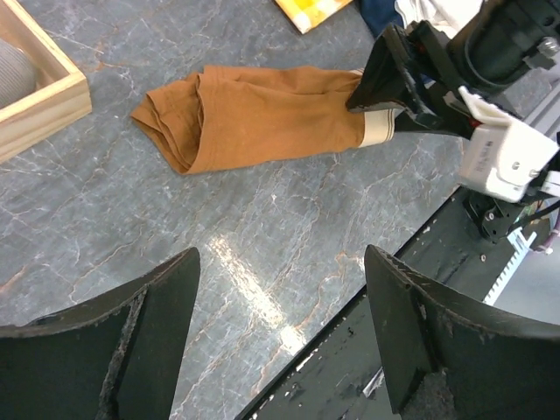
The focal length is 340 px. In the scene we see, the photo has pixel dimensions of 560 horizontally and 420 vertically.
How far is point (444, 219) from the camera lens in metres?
0.405

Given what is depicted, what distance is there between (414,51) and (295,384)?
288 mm

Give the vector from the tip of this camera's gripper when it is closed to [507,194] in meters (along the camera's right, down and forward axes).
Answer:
(0.139, -0.029, 0.060)

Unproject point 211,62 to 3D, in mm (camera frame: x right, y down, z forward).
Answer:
(-69, -141, 322)

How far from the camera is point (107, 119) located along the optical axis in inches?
10.77

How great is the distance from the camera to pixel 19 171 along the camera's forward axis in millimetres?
242

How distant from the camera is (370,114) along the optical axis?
341mm

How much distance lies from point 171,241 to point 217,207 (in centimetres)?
4.8

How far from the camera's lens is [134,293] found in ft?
0.304

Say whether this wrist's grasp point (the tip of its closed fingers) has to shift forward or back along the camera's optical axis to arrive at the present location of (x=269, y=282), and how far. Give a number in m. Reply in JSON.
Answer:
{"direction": "forward", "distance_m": 0.153}

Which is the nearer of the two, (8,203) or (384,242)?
(8,203)

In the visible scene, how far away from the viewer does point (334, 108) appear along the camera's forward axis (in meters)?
0.337

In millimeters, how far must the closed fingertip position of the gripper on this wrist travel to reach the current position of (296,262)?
170

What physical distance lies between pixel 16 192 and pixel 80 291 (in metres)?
0.083

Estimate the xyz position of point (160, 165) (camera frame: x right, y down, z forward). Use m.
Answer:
(-0.103, -0.038, 0.283)

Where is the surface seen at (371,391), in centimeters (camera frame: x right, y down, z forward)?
(8.1, 16.7, 31.7)

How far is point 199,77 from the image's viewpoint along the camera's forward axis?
10.71 inches

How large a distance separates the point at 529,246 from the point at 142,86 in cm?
50.9

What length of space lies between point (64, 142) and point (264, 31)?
0.221 m

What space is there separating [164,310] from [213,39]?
0.298 m

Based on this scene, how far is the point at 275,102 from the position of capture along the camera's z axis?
12.07 inches

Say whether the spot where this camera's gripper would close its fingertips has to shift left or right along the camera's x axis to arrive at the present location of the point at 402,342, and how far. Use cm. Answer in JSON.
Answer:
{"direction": "right", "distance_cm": 3.6}

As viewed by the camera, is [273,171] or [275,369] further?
[273,171]

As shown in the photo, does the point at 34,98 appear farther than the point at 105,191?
No

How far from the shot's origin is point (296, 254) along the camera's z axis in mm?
318

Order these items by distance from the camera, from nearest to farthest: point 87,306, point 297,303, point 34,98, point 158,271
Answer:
point 87,306
point 158,271
point 34,98
point 297,303

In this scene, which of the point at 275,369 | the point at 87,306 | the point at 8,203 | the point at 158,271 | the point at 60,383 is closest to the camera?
the point at 60,383
